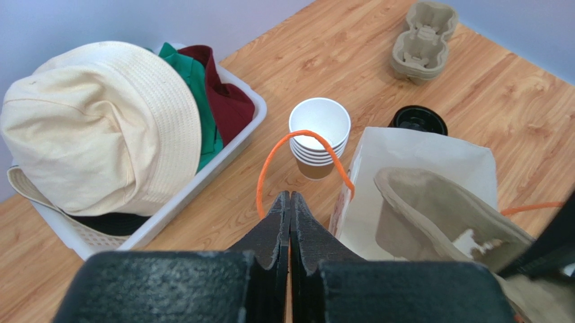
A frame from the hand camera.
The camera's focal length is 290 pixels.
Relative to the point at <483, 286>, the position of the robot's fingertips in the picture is higher.
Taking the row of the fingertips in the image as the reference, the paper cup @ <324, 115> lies above it.
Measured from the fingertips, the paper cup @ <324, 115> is 29.9 cm away.
